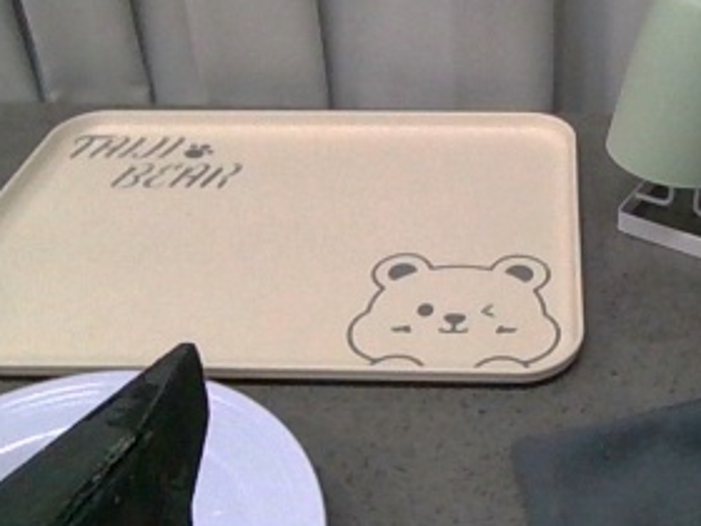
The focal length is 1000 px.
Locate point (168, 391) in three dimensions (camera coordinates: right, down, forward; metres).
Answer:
(-0.016, 0.011, 0.096)

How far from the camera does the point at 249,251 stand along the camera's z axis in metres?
0.649

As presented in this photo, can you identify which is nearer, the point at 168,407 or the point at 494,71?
the point at 168,407

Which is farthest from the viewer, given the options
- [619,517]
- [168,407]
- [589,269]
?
[589,269]

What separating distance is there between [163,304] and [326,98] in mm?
253

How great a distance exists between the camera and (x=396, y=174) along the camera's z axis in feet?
2.328

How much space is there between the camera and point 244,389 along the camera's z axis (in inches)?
21.78

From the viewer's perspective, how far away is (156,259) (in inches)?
25.76

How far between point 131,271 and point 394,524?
260 mm

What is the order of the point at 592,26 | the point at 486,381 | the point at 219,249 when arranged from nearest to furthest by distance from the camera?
the point at 486,381
the point at 219,249
the point at 592,26

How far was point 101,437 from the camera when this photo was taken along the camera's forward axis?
9.0cm

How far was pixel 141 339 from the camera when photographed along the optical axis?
591 mm

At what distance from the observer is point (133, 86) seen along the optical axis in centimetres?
82.6

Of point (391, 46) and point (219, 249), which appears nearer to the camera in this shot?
point (219, 249)

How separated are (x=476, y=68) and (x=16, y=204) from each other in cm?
33.5

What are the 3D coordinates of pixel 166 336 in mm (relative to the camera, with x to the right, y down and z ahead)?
(-101, 40, 591)

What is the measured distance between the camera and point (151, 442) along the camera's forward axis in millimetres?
92

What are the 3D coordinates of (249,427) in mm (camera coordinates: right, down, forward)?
(-44, 74, 480)

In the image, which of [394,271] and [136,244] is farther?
[136,244]

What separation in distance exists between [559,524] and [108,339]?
27.9 cm

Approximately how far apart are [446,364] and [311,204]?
0.188 m

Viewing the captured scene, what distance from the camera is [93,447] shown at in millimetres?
88
